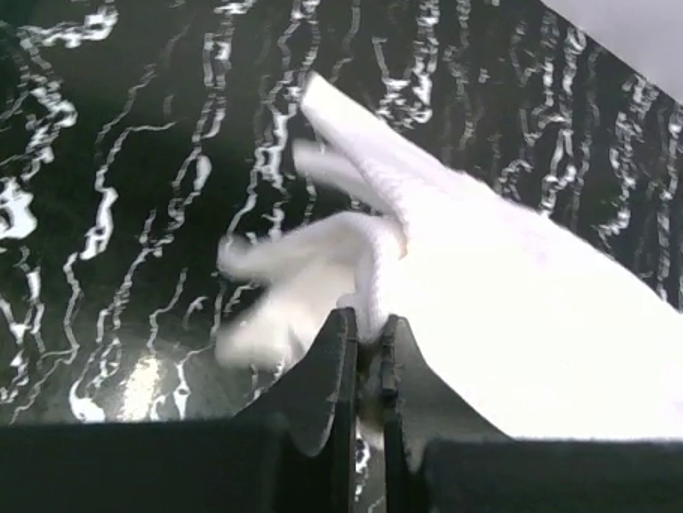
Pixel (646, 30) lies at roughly 0.664 m from the camera.
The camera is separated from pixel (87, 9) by 0.425 m.
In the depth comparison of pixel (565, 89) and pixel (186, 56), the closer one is pixel (186, 56).
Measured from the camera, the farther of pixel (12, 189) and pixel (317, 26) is pixel (317, 26).
